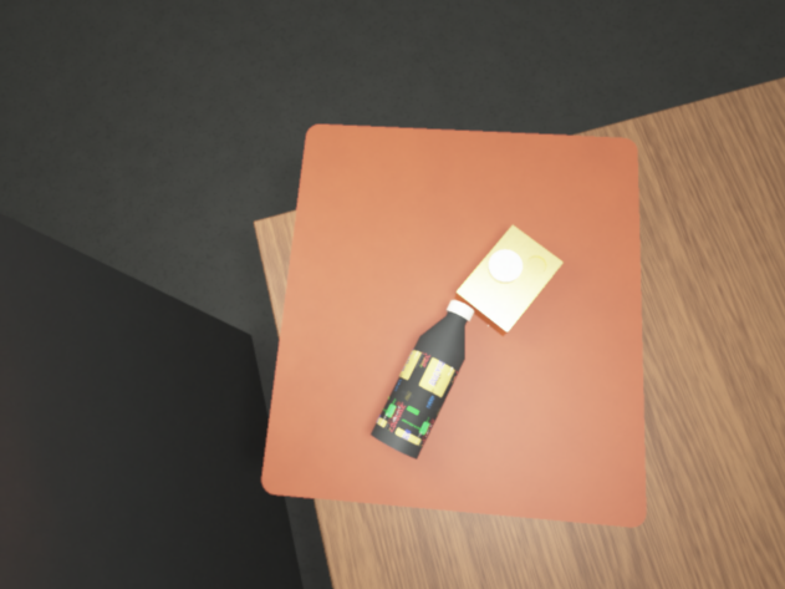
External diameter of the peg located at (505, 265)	3.8 centimetres
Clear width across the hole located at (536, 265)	2.4 centimetres
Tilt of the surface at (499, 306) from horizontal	0 deg
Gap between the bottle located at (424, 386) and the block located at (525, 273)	0.5 centimetres
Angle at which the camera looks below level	76 deg
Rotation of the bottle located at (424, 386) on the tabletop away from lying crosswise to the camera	63 deg
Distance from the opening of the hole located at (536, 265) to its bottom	0.6 centimetres
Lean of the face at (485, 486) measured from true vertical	90 deg
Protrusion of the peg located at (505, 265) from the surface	1.4 centimetres
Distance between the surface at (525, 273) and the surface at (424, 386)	18.2 centimetres
